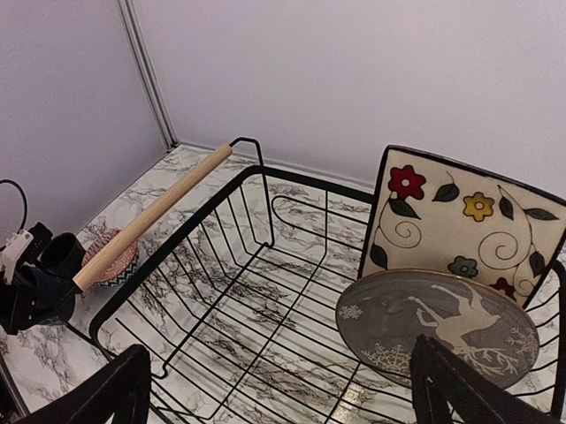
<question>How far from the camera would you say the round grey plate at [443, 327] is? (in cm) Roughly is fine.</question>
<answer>24</answer>
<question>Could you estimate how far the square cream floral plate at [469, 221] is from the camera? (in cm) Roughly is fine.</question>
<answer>27</answer>
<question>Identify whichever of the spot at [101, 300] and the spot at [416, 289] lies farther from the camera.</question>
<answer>spot at [101, 300]</answer>
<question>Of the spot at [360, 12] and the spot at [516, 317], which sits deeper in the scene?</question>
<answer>spot at [360, 12]</answer>
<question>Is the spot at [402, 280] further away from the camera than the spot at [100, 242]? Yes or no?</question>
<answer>no</answer>
